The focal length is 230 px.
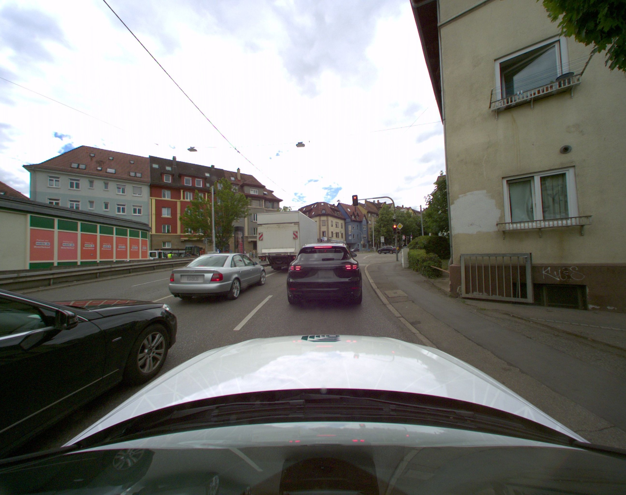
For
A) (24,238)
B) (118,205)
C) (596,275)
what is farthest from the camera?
(118,205)

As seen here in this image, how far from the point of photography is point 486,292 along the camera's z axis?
5.81 meters

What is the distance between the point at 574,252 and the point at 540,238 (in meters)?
0.63

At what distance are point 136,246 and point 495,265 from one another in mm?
21464

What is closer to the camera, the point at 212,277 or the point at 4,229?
the point at 212,277

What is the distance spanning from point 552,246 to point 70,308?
8.03 meters

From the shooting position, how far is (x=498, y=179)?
5.81 metres

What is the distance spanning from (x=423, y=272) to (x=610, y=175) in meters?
5.46

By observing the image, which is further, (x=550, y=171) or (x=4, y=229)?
(x=4, y=229)

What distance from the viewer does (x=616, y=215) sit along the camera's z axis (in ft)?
15.5

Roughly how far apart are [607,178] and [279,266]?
1388 centimetres

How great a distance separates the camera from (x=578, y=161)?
504cm

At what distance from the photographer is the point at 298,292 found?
18.7 feet

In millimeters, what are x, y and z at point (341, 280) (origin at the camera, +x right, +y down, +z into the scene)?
(579, 801, 5633)

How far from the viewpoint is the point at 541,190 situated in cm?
549

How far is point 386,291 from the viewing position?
726cm

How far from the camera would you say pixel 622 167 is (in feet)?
15.4

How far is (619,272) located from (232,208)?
113ft

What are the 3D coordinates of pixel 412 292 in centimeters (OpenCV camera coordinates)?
(277, 134, 683)

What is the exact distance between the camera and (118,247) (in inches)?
629

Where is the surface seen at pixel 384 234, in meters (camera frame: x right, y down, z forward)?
(18.07, -3.00, 62.91)

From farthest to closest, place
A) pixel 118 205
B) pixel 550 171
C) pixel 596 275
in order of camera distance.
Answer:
pixel 118 205 > pixel 550 171 > pixel 596 275

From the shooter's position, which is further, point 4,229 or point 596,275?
point 4,229
